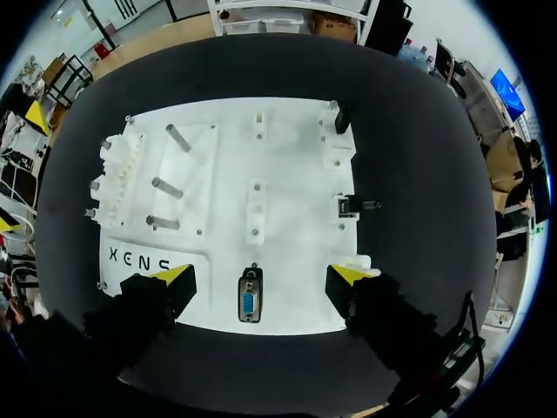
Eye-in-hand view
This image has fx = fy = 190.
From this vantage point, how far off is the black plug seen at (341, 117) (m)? The black plug seen at (341, 117) sits about 0.138 m away.
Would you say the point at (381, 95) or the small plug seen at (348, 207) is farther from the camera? The point at (381, 95) is farther.
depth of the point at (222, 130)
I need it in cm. About 18.4 cm.
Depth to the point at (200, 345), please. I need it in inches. Maybe 5.5 in.
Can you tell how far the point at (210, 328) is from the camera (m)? It's 0.142 m away.
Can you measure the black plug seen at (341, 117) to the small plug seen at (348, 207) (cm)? Somewhere around 7.7 cm.
